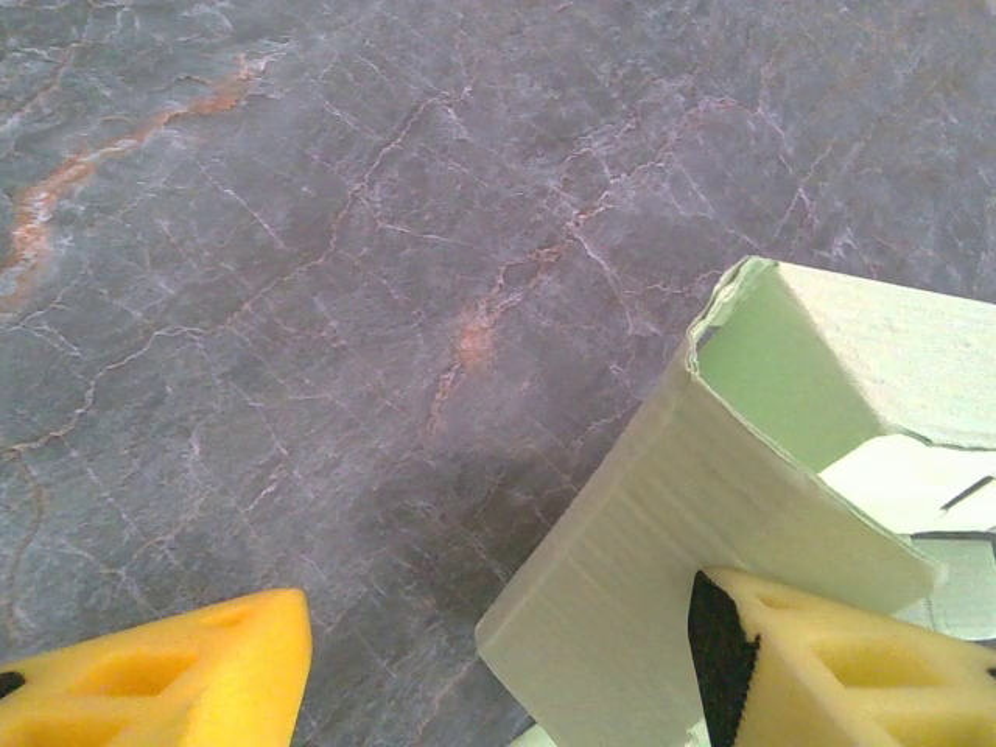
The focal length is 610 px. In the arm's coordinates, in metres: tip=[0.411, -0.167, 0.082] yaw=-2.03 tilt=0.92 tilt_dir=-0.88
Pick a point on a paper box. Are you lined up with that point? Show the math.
Paper box: at (803, 364)
Where the gripper would land, going straight down: (374, 604)
Error right in the picture: about 0.041 m
Error up in the picture: about 0.036 m
Picture right, in the arm's axes = (cos(yaw), sin(yaw)) = (cos(-2.03), sin(-2.03)) = (-0.443, -0.896)
Picture up, in the arm's axes = (-sin(yaw), cos(yaw)) = (0.896, -0.443)
Move = error right * picture right + error up * picture up = 0.041 * (-0.443, -0.896) + 0.036 * (0.896, -0.443) = (0.014, -0.053) m
Target = tip + move = (0.411, -0.167) + (0.014, -0.053) = (0.425, -0.220) m
Length of the move = sqrt(0.014^2 + (-0.053)^2) = 0.055 m
Lined up (within 0.02 m)? 0.055 >= 0.02, so no
